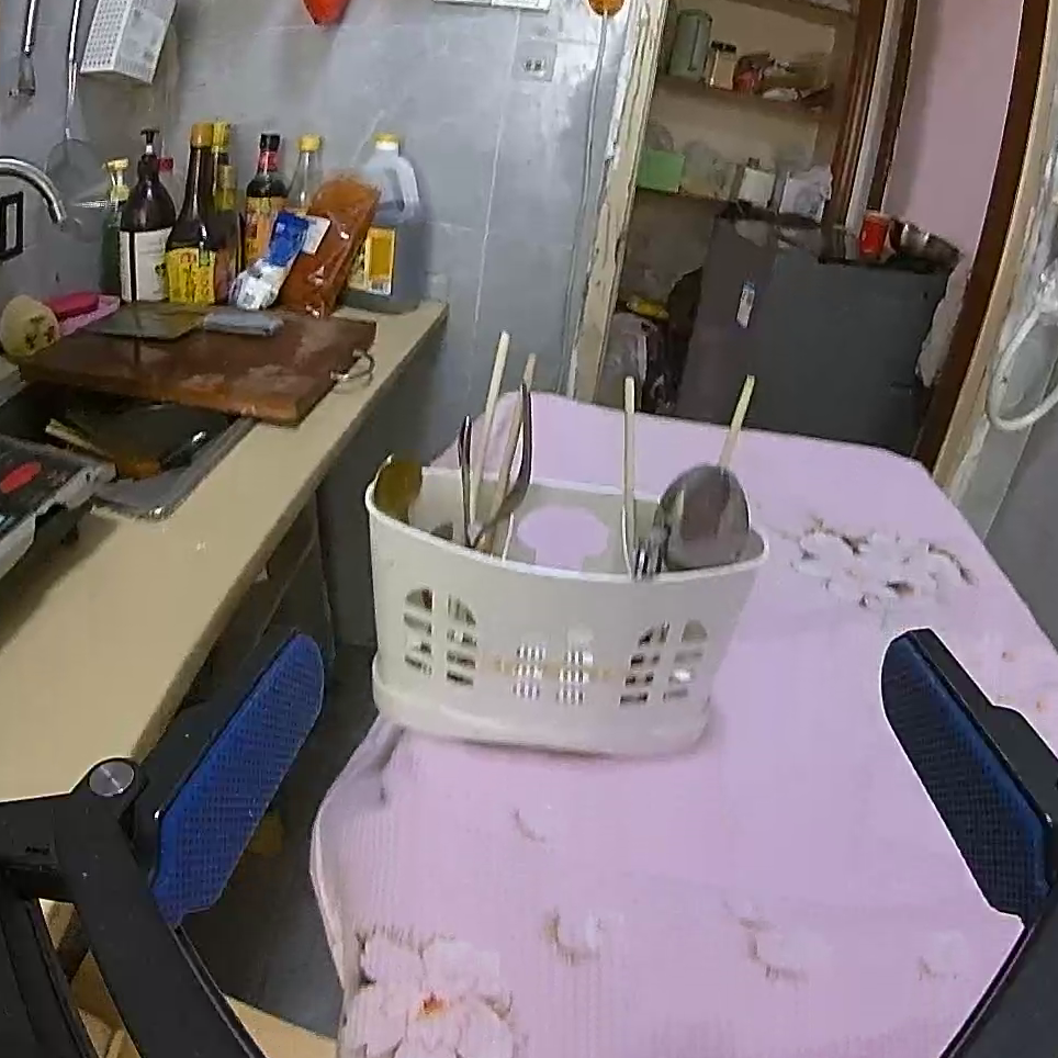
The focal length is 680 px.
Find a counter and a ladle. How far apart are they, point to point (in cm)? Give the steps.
Counter: pixel (99, 619), depth ≈ 31.9 cm
Ladle: pixel (702, 516), depth ≈ 29.4 cm
Gap in the image plane ≈ 36.0 cm
Depth gap = 31.9 − 29.4 = 2.5 cm
Total distance = √(gap in the image plane² + depth gap²) = √(36.0² + 2.5²) = 36.1 cm
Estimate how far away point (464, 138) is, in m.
0.904
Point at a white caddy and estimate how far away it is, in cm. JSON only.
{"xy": [565, 626], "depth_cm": 28.9}
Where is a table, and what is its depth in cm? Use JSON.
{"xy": [833, 860], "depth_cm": 28.1}
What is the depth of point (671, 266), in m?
2.242
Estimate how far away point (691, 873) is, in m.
0.271
